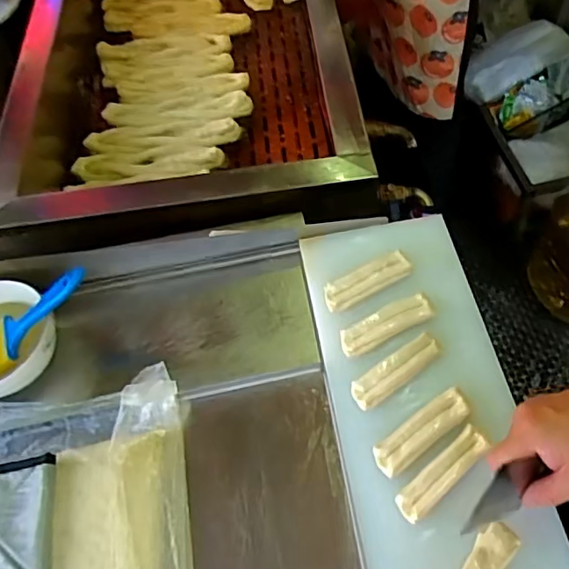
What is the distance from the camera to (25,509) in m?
0.536

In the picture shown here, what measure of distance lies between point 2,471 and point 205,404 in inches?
7.38

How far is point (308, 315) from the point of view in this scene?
0.648 meters

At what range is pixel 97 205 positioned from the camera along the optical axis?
0.793m

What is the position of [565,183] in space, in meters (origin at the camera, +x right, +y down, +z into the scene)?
(0.738, -0.265, 1.360)

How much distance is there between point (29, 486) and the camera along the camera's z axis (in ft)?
1.794

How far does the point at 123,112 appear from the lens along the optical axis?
3.499 ft

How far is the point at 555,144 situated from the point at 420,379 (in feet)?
4.013

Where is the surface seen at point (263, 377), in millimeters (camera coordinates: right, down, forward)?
(-19, 99, 609)

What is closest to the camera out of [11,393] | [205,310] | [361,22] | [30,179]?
[11,393]

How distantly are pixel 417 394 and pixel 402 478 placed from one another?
8.4 centimetres

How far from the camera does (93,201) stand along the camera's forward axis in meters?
0.796

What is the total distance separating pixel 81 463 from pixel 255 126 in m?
0.679

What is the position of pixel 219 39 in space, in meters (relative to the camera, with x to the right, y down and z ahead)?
(-0.125, -0.498, 1.155)

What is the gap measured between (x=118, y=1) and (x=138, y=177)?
0.491 meters

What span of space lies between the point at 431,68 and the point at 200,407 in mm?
961

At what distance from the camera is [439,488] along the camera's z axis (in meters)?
0.499

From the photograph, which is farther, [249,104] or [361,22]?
[361,22]

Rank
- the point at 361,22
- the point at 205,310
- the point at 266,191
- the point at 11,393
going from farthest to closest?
1. the point at 361,22
2. the point at 266,191
3. the point at 205,310
4. the point at 11,393

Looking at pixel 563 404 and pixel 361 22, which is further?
pixel 361 22

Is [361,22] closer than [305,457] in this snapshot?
No

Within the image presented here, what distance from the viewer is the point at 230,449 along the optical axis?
58.5cm

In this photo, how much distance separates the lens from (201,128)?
1.029 metres
